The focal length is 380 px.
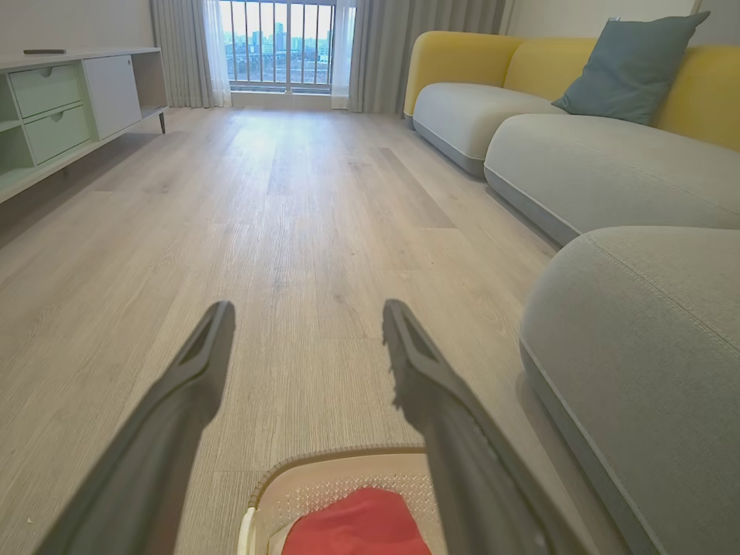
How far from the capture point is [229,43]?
3.233 meters

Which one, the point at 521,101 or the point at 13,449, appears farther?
the point at 521,101

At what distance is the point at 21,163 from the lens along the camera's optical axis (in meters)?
1.032

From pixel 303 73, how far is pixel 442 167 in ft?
7.409

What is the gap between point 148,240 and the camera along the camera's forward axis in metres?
1.135

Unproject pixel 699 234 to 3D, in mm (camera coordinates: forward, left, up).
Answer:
(601, -484, 64)

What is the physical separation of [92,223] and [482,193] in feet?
5.305

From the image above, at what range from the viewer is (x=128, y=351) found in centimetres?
74.3

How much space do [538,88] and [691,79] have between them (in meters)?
1.003

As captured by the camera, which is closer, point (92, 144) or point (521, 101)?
point (92, 144)

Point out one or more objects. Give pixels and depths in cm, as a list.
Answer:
- blue-grey pillow (630, 65): 165.7 cm

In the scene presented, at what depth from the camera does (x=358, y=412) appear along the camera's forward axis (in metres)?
0.701

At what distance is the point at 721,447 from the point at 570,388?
0.709ft

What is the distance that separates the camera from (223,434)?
62.4 cm

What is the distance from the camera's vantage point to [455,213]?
1566 millimetres

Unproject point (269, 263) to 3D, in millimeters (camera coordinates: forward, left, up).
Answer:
(1100, 301, 42)

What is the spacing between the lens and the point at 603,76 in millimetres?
1747

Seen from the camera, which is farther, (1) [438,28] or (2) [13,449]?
(1) [438,28]
